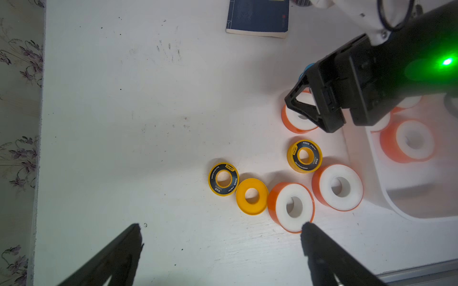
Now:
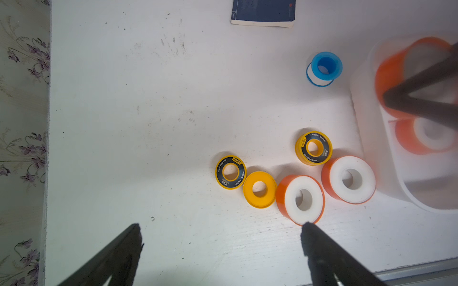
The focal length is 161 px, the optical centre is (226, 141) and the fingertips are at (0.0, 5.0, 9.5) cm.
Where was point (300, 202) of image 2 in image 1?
[291, 209]
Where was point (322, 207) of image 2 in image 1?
[312, 214]
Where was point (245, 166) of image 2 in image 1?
[238, 173]
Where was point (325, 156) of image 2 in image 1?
[315, 164]
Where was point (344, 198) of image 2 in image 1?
[333, 205]
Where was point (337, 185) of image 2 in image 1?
[326, 192]
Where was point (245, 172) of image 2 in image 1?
[237, 179]
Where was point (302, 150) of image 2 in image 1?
[294, 158]
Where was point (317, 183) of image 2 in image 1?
[307, 191]
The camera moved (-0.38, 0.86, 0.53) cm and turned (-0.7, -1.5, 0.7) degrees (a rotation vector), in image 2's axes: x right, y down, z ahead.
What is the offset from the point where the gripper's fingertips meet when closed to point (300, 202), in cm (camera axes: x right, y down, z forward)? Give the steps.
Match in image 1: (291, 209)
Lens distortion: small
Corrected for the turn = (291, 209) rotated by (0.7, 1.5, -0.7) degrees = (296, 207)
Shift in y = 207 - 202 = 5 px, too small to triangulate
Estimated depth: about 26.9 cm
Right of the camera: about 12.4 cm
Down from the camera: about 9.6 cm
From the fingertips = (right, down, depth) - fingertips = (12.4, 9.6, 26.9) - (0.0, 5.0, 9.5) = (12.4, 4.6, 17.4) cm
Between the fingers? no
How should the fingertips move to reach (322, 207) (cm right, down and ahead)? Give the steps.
Match in image 1: (312, 214)
Lens distortion: small
Corrected for the turn = (312, 214) rotated by (0.7, 1.5, -0.7) degrees = (318, 212)
Shift in y = 212 - 207 = 5 px, too small to triangulate
Estimated depth: about 24.9 cm
Right of the camera: about 14.9 cm
Down from the camera: about 9.7 cm
From the fingertips = (right, down, depth) - fingertips = (14.9, 9.7, 24.9) - (0.0, 5.0, 9.5) = (14.9, 4.7, 15.4) cm
Between the fingers? no
